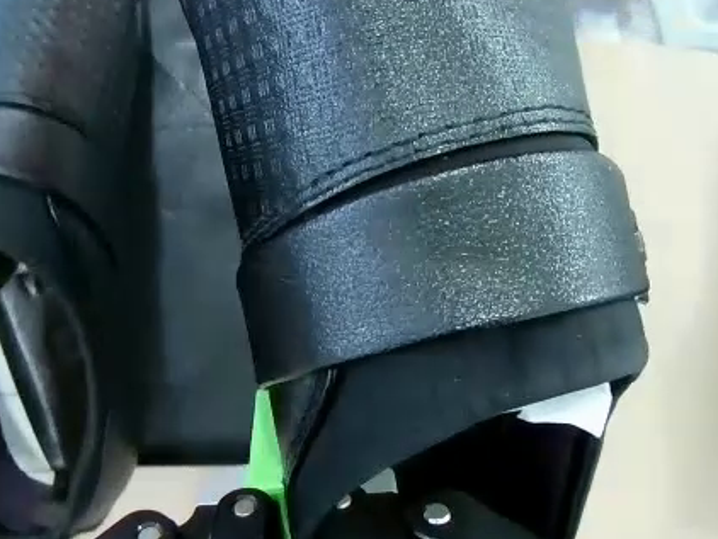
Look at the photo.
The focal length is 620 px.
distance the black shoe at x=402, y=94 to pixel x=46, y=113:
114 mm
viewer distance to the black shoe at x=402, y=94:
90 mm
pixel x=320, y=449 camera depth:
100 mm
